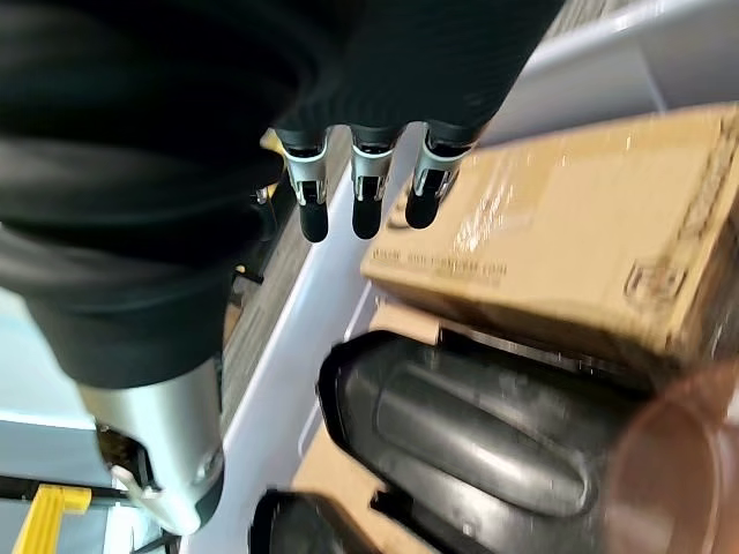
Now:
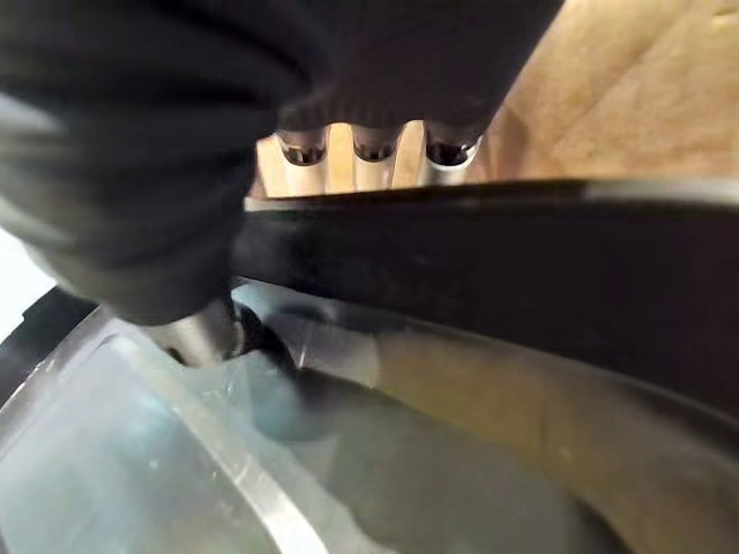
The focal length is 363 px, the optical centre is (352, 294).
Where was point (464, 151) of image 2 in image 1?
on the gripper
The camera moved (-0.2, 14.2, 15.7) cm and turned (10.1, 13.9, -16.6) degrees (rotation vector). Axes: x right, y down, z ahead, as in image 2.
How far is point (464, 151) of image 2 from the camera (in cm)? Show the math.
Match in image 1: it moves with the camera, so can't triangulate
Estimated depth ≈ 10.3 cm
